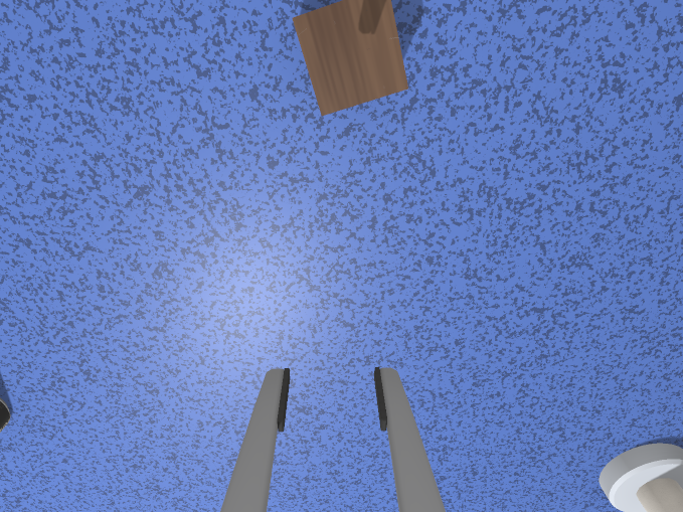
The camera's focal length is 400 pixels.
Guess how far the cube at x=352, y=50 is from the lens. Maybe 19.1 cm.
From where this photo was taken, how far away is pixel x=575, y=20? Roughly 22.8 cm.
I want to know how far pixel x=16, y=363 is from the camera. It's about 33.5 cm away.
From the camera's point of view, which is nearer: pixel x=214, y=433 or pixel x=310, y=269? Pixel x=310, y=269, I think.
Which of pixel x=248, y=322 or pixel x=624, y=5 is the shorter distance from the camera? pixel x=624, y=5
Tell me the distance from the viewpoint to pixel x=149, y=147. It's 25.4 cm away.
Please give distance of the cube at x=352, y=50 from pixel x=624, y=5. Just about 16.1 cm.
